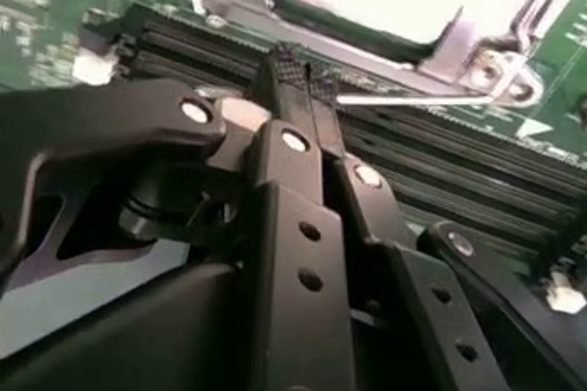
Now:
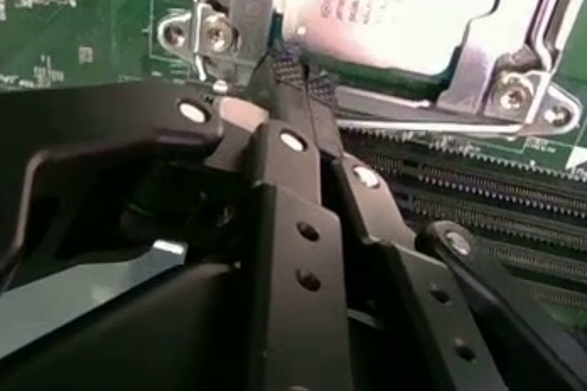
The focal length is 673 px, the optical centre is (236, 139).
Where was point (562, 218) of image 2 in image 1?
[504, 177]
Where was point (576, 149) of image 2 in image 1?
[529, 121]
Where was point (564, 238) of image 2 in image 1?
[502, 194]
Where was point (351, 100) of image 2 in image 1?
[339, 52]
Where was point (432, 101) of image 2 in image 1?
[415, 66]
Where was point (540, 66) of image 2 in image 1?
[518, 49]
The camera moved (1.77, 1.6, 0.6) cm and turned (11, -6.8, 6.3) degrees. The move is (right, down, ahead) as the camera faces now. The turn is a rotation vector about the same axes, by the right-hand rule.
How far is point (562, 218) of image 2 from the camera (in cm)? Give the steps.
Same point in image 1: (504, 177)
Lens distortion: small
Without the rotation = (504, 177) rotated by (-11, 6.8, -6.3) degrees = (621, 278)
Shift in y = 278 − 218 = 60 px
Pixels from centre = 278 − 139 = 139 px
Depth = (focal length × move down − pixels from centre × move ahead) ÷ shift = (673 × 1.6 − 139 × 0.6) ÷ 60 = (1076.8 − 83.4) ÷ 60 = 993.4 ÷ 60 = 16.6 cm
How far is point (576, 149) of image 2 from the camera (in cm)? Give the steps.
Same point in image 1: (529, 121)
Lens distortion: small
Without the rotation = (529, 121) rotated by (-11, 6.8, -6.3) degrees = (636, 215)
Shift in y = 215 − 149 = 66 px
Pixels from centre = 215 − 139 = 76 px
Depth = (focal length × move down − pixels from centre × move ahead) ÷ shift = (673 × 1.6 − 76 × 0.6) ÷ 66 = (1076.8 − 45.6) ÷ 66 = 1031.2 ÷ 66 = 15.6 cm
